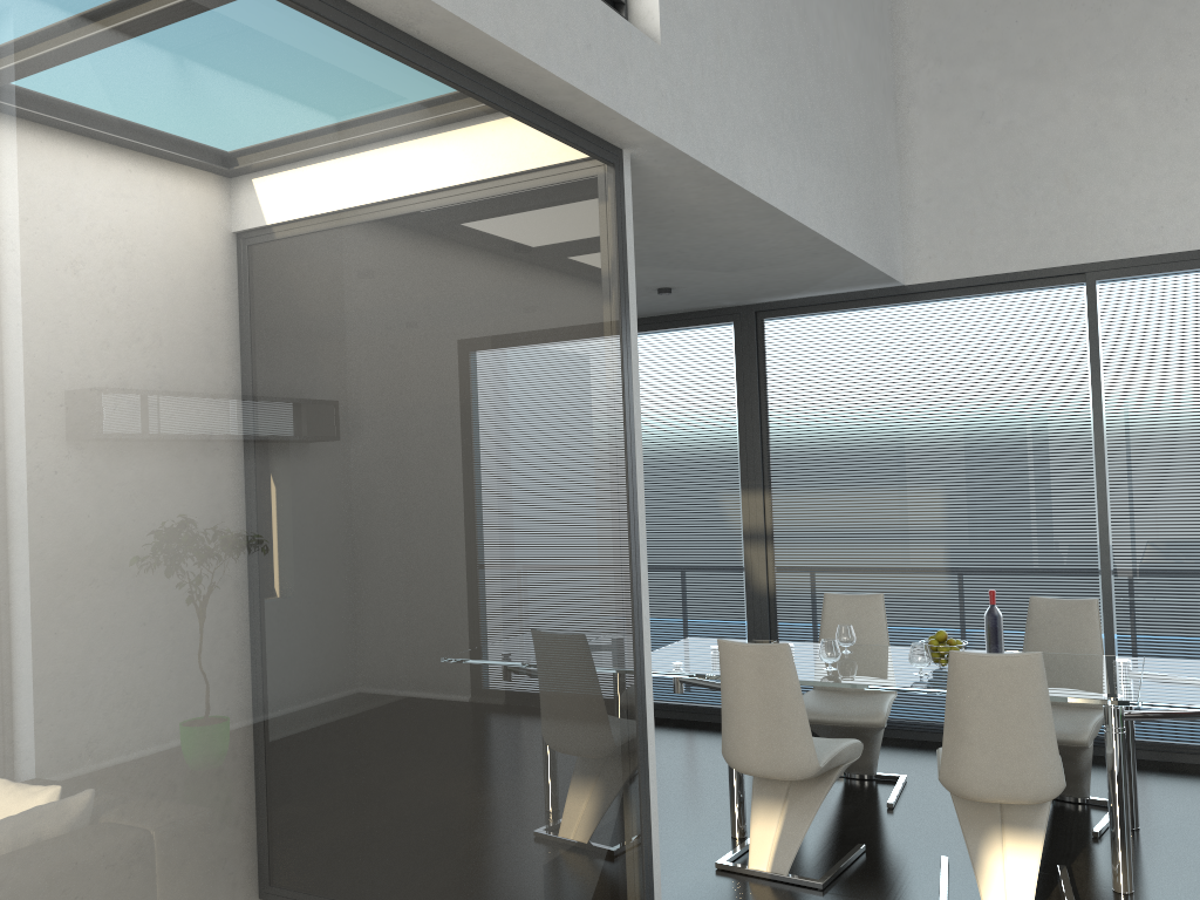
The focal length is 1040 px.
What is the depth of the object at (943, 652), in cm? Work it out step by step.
Opposite edges: (924, 641), (965, 645)
True span ≈ 18.3 cm
Apparent span = sqrt((965 - 924)^2 + (645 - 641)^2) = 41 px
Distance = focal length * true span / apparent span = 1040 * 18.3 / 41 = 464.2 cm
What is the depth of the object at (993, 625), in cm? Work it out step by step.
Opposite edges: (991, 588), (995, 653)
True span ≈ 28.8 cm
Apparent span = sqrt((995 - 991)^2 + (653 - 588)^2) = 65 px
Distance = focal length * true span / apparent span = 1040 * 28.8 / 65 = 460.8 cm
